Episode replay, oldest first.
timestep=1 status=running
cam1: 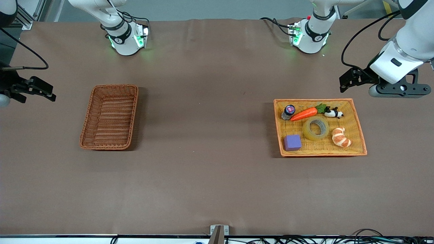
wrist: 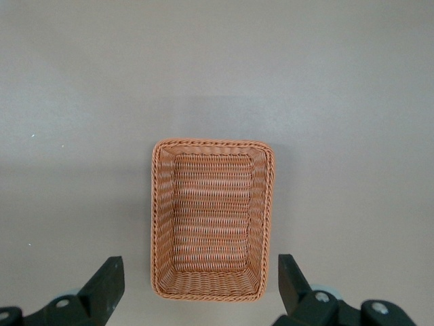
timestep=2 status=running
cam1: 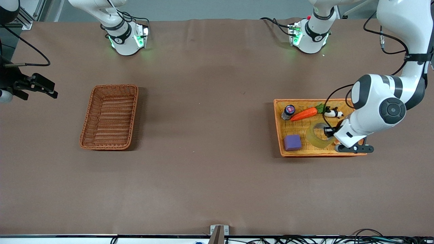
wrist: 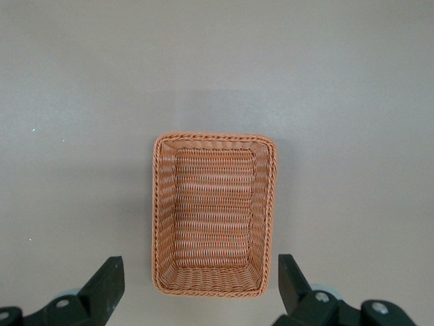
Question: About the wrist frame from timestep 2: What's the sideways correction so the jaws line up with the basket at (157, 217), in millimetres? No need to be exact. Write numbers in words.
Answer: left by one hundred ten millimetres

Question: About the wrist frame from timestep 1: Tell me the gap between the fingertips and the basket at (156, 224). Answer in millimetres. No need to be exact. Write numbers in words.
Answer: four hundred two millimetres

